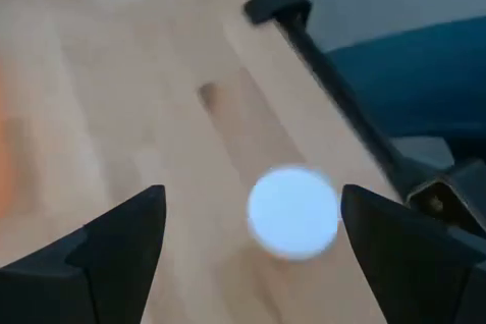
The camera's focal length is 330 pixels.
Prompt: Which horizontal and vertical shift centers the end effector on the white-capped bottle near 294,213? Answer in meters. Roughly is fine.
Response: 0.02 meters to the right and 0.03 meters down should do it.

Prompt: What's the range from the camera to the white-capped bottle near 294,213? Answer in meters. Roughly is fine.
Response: I'd say 0.16 meters.

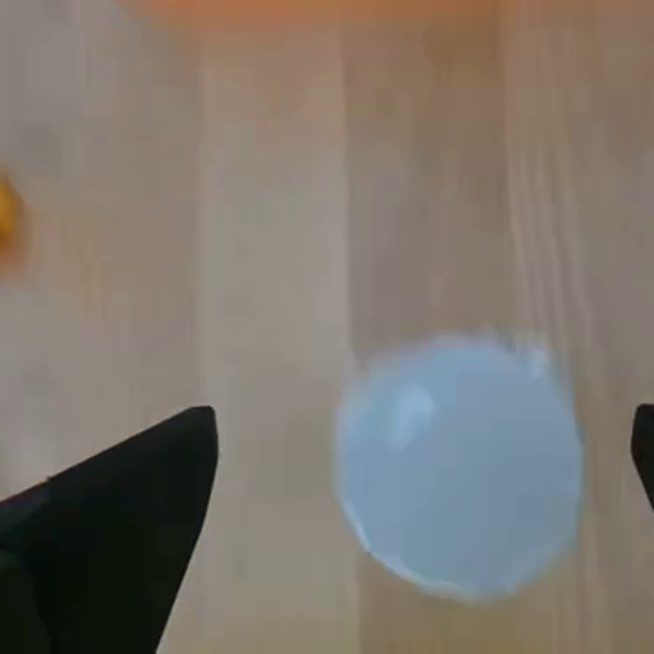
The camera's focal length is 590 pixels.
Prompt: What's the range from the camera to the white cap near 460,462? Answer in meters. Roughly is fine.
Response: I'd say 0.10 meters.

